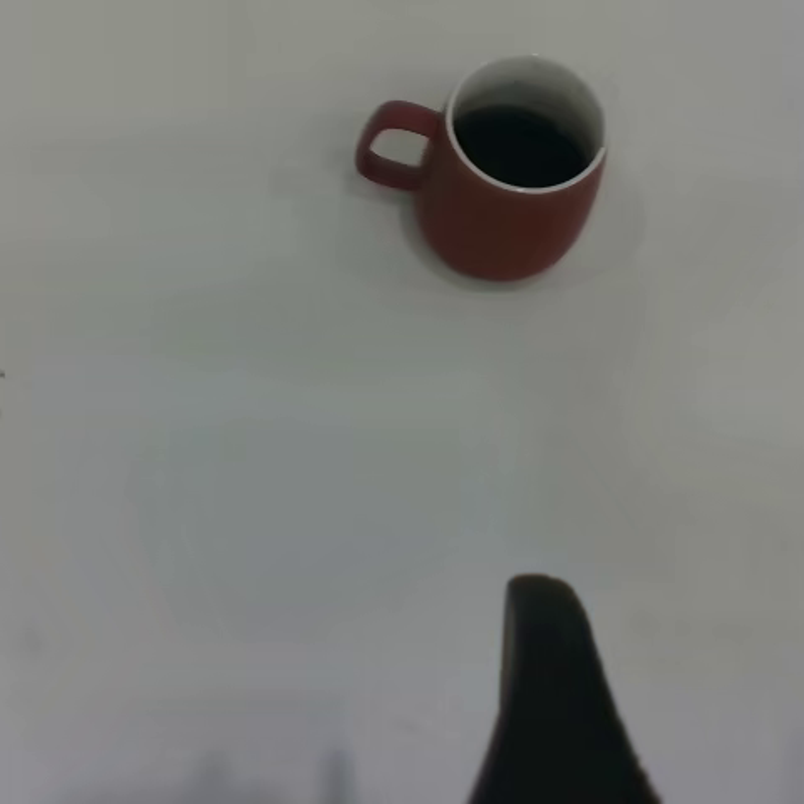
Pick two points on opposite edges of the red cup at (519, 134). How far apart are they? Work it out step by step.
Real size ≈ 10.3 cm
Opposite edges: (422, 228), (578, 78)
Size in pixels = √((578 - 422)² + (228 - 78)²) = 216 px
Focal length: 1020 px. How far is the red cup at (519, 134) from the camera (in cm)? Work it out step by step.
Distance from the camera = focal length · real size / size in pixels = 1020 · 10.3 / 216 = 48.6 cm
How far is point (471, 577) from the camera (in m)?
0.488
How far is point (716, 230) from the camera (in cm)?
55.7
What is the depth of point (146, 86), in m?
0.568
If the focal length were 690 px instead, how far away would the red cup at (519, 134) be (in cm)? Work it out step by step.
Distance from the camera = focal length · real size / size in pixels = 690 · 10.3 / 216 = 32.9 cm
